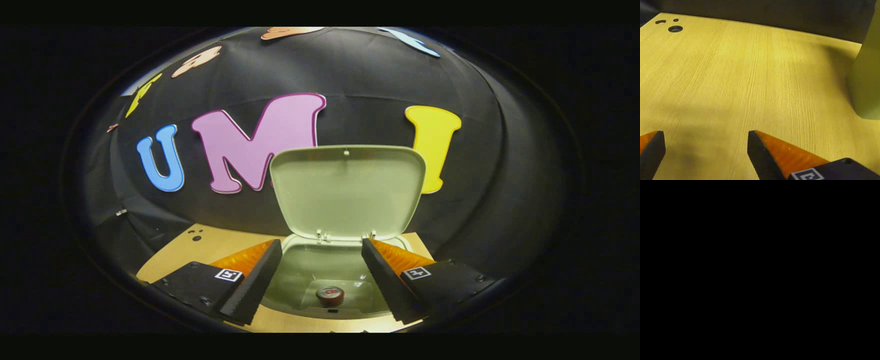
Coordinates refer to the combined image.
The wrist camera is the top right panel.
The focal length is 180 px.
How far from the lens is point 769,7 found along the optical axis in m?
0.583

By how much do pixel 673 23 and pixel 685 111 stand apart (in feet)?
1.549

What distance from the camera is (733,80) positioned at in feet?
1.457

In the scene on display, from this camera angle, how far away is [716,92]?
1.334ft

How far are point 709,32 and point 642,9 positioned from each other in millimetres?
332

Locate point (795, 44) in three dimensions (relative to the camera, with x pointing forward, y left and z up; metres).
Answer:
(0.629, -0.132, 0.178)

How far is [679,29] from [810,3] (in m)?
0.491

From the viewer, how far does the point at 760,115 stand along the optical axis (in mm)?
383

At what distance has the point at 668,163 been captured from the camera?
0.855 feet

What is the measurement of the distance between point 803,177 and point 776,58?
0.485 meters

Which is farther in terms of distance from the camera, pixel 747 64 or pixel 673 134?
pixel 747 64

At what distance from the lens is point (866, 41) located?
1.293 feet

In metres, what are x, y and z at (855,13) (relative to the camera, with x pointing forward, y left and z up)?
(0.558, -0.382, 0.287)

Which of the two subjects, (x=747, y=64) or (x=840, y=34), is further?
(x=840, y=34)

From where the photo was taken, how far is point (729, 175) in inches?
10.82

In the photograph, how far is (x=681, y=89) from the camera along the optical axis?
386mm

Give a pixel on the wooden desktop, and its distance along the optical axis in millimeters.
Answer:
[714,73], 449 millimeters

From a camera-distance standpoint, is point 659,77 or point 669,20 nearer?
point 659,77
